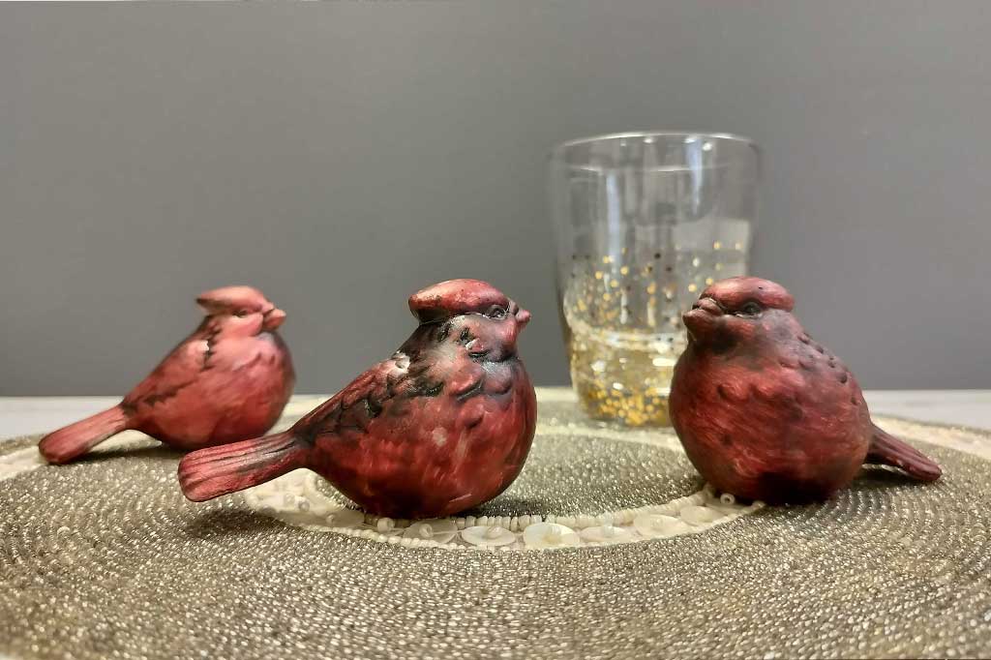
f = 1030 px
Q1. quick check: the glass rim located at [653, 135] or the red bird figurine located at [407, 416] closer to cam?
A1. The red bird figurine.

Q2. Quick one: depth of the bird figurine wing located at [171, 374]?
A2. 357 mm.

Q3. Tell me the distance from the camera to the clear glass tumbler located at [644, 255].
A3. 414 mm.

Q4. Depth check: which is nearer the camera, the bird figurine tail located at [240, 465] or the spot at [534, 48]?
A4. The bird figurine tail located at [240, 465].

